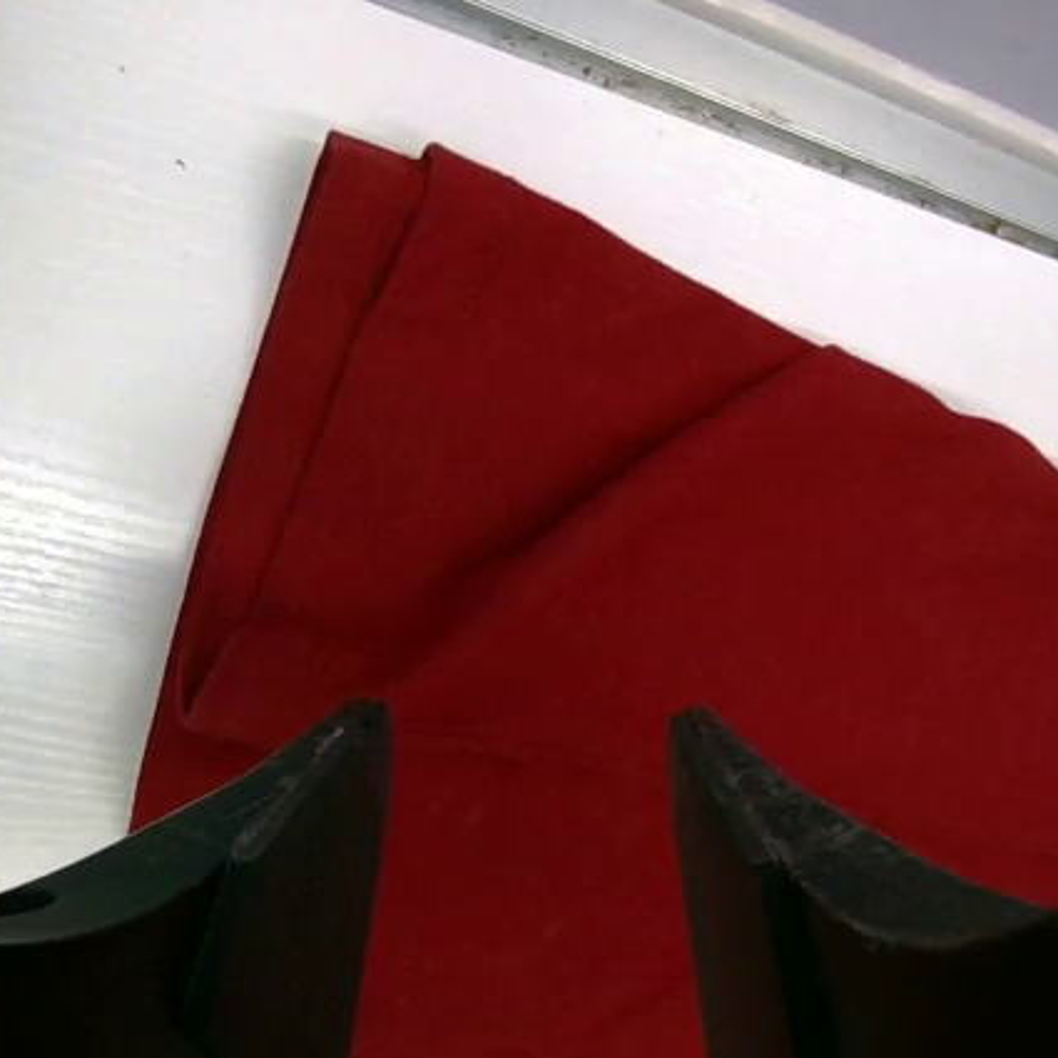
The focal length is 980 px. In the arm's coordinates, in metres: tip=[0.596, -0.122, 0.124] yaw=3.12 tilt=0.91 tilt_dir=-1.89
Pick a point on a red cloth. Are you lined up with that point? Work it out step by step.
Red cloth: at (543, 499)
Where the gripper would land if lowered vertically: (410, 668)
Error right in the picture ~ 0.034 m
Error up in the picture ~ 0.042 m
Picture right, in the arm's axes = (cos(yaw), sin(yaw)) = (cos(3.12), sin(3.12)) = (-1.000, 0.022)
Picture up, in the arm's axes = (-sin(yaw), cos(yaw)) = (-0.022, -1.000)
Move = error right * picture right + error up * picture up = 0.034 * (-1.000, 0.022) + 0.042 * (-0.022, -1.000) = (-0.035, -0.041) m
Goal = tip + move = (0.596, -0.122) + (-0.035, -0.041) = (0.561, -0.163) m
Length of the move = sqrt((-0.035)**2 + (-0.041)**2) = 0.054 m
Lined up (within 0.02 m)? 0.054 >= 0.02, so no
